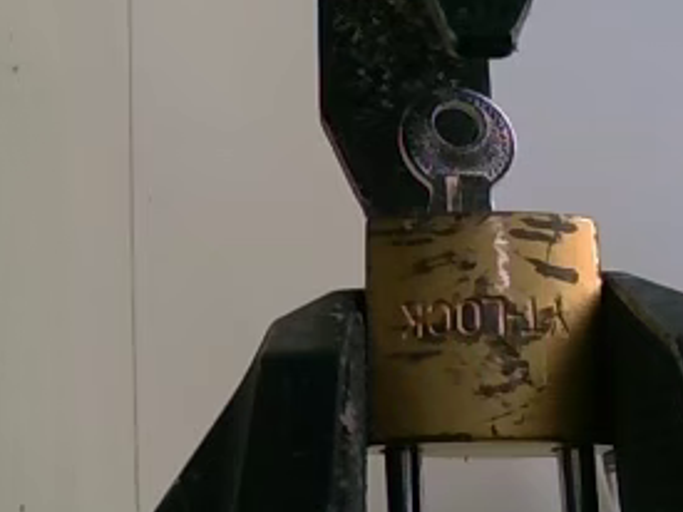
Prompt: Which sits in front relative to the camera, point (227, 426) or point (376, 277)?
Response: point (227, 426)

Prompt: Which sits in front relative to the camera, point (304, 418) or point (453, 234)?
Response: point (304, 418)

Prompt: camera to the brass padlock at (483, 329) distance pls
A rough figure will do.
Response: 95 mm

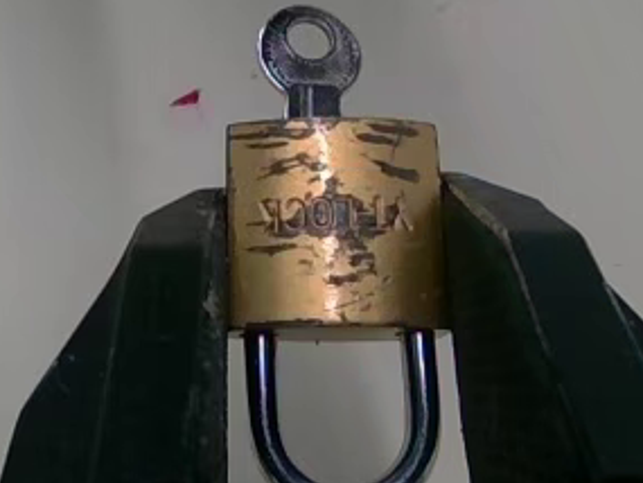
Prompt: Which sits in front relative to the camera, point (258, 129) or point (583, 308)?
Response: point (583, 308)

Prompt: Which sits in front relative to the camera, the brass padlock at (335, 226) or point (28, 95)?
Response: the brass padlock at (335, 226)

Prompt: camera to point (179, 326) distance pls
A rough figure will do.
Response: 73 mm

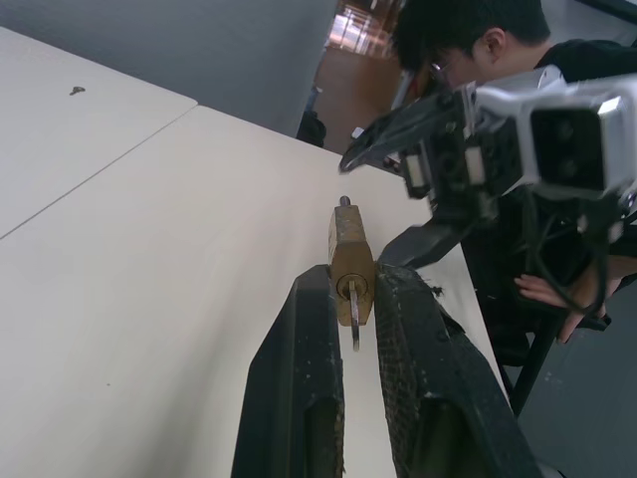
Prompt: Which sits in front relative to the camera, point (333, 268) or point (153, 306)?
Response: point (333, 268)

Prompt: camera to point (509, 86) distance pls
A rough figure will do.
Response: 201 mm

